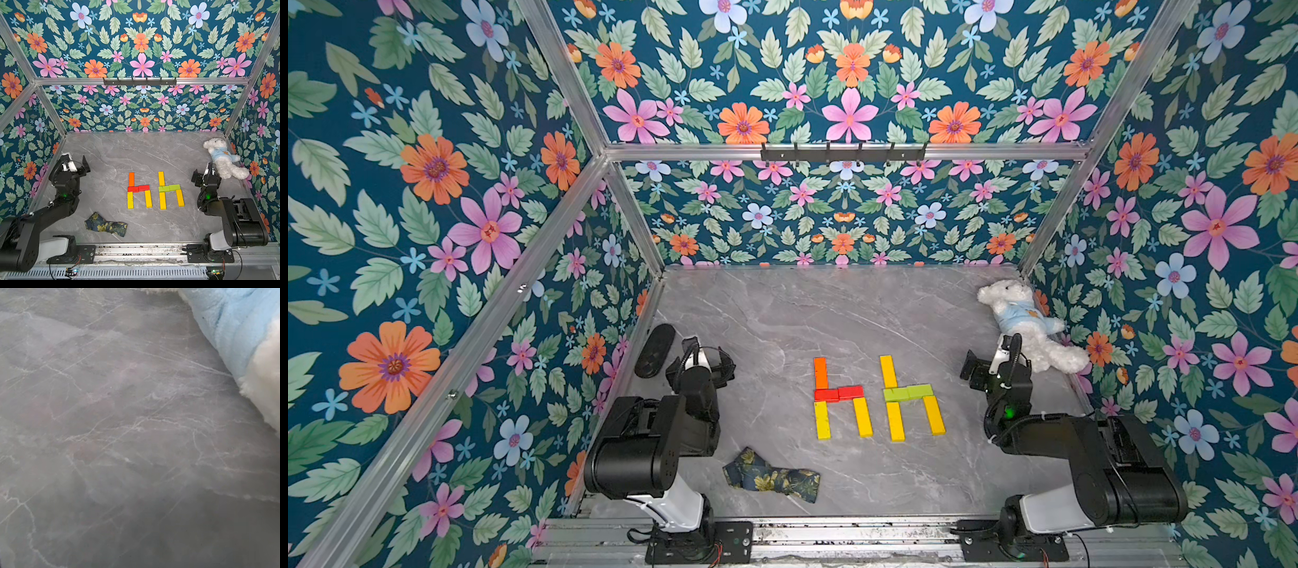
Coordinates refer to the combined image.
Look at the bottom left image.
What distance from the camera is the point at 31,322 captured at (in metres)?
0.299

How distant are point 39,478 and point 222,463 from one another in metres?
0.117

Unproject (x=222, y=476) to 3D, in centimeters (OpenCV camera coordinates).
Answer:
(5.2, 2.7, 20.1)

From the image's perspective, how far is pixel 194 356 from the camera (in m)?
0.260

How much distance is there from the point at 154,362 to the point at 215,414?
0.068 meters

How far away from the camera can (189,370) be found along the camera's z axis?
0.251 metres

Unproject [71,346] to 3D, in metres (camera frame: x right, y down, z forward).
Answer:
(-0.061, -0.069, 0.275)

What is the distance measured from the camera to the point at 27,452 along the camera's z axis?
0.713 feet

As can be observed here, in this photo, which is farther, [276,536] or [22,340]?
[22,340]

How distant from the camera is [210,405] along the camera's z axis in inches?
9.10

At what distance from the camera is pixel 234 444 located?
212 mm

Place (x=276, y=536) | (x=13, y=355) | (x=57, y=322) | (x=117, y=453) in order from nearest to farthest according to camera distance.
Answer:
(x=276, y=536) → (x=117, y=453) → (x=13, y=355) → (x=57, y=322)

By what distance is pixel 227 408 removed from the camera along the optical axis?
0.748 ft

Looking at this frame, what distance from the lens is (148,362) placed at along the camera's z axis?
25.9cm

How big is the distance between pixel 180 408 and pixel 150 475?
54 millimetres

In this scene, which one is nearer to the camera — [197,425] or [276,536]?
[276,536]

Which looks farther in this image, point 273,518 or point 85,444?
point 85,444

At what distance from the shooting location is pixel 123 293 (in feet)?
1.065

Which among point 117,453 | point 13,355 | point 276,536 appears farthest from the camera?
point 13,355

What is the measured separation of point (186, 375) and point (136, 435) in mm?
66

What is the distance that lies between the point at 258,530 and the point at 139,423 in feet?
0.316

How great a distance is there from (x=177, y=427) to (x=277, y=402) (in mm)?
86

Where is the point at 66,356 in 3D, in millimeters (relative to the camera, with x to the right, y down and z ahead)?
(-62, -59, 268)
